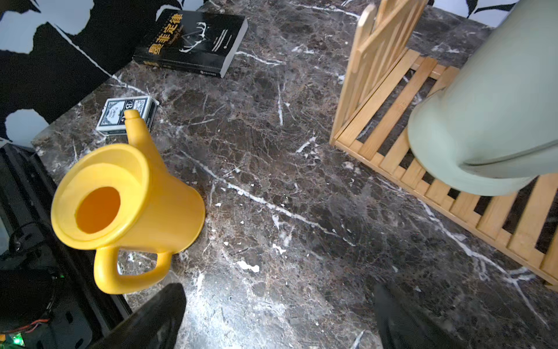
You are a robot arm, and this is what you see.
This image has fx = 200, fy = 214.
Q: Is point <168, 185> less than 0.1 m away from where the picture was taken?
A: no
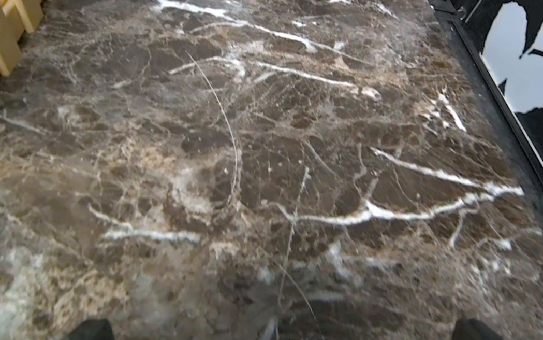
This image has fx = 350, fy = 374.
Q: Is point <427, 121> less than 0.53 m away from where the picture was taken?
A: yes
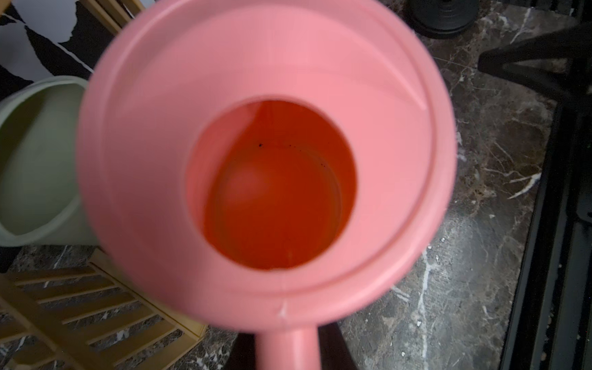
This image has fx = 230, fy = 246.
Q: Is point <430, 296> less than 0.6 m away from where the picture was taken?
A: yes
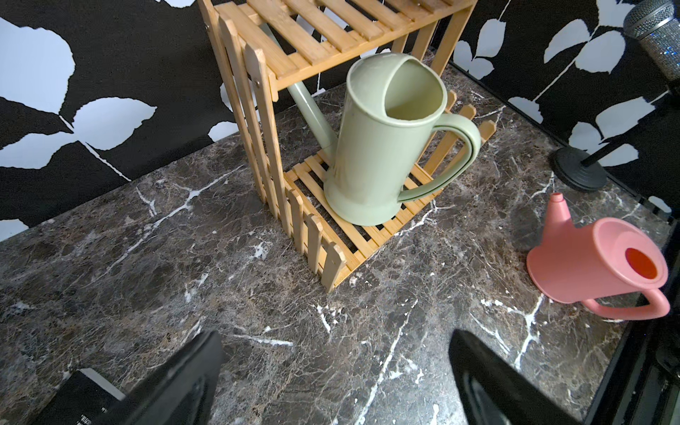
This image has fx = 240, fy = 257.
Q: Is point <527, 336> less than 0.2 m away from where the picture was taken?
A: no
